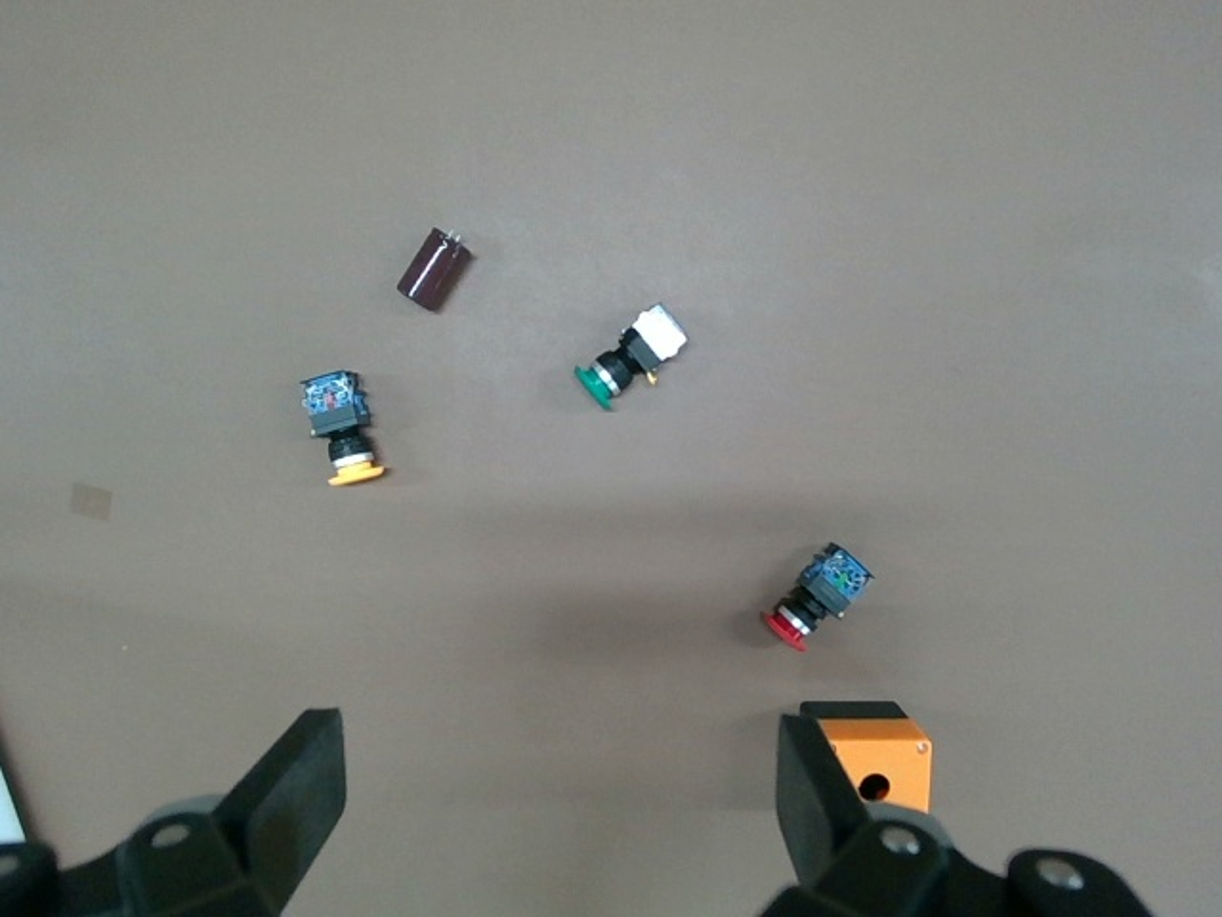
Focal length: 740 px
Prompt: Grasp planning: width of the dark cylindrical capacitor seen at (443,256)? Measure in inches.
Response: 1.3

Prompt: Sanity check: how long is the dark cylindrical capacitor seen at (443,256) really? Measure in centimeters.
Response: 5.3

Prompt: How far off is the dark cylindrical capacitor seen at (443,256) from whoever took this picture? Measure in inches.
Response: 20.1

